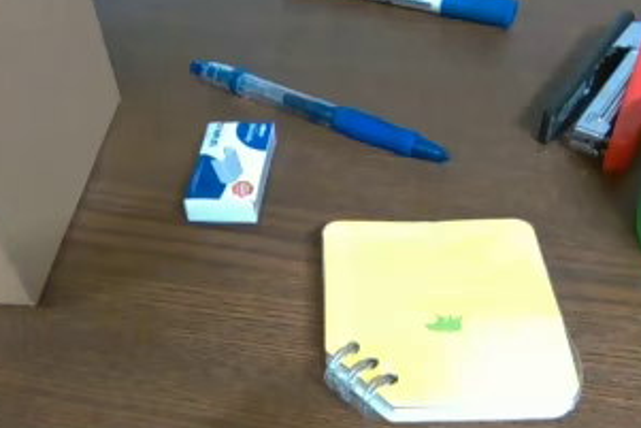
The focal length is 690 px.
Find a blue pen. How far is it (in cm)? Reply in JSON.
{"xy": [350, 122], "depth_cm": 31.8}
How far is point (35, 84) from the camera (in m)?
0.263
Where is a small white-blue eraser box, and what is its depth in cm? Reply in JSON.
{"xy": [228, 184], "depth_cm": 28.9}
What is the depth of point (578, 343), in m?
0.245
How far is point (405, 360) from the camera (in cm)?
23.0
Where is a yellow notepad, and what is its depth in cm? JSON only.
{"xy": [441, 301], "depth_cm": 24.5}
